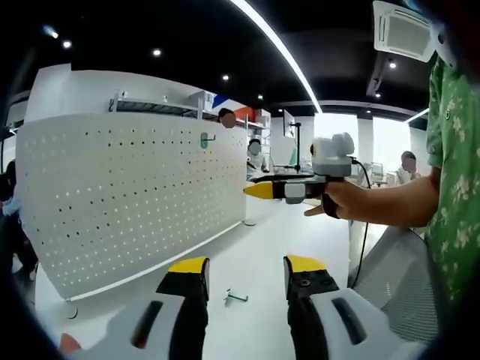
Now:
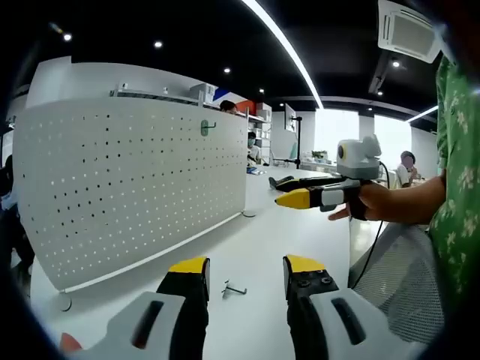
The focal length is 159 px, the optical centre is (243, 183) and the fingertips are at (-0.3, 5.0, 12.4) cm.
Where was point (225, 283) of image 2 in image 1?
[227, 291]
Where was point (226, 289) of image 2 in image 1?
[228, 297]
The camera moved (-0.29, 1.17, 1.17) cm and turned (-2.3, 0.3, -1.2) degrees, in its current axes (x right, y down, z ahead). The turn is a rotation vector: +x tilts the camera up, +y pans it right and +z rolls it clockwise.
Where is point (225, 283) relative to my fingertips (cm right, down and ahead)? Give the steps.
In image 1: (227, 291)
Lens distortion: too large to triangulate
Depth by eye: about 27.7 cm
Right of the camera: about -3.8 cm
Down from the camera: about 20.4 cm
From the fingertips = (right, down, depth) - fingertips = (-3.8, 20.4, 27.7) - (-0.3, 5.0, 12.4) = (-3.5, 15.4, 15.3) cm
Would the fingertips close on that exact spot? no
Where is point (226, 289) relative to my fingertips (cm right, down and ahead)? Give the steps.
In image 1: (228, 297)
Lens distortion: too large to triangulate
Depth by eye: about 26.4 cm
Right of the camera: about -3.4 cm
Down from the camera: about 20.9 cm
From the fingertips = (right, down, depth) - fingertips = (-3.4, 20.9, 26.4) - (-0.3, 5.0, 12.4) = (-3.1, 15.9, 14.0) cm
Would the fingertips close on that exact spot? no
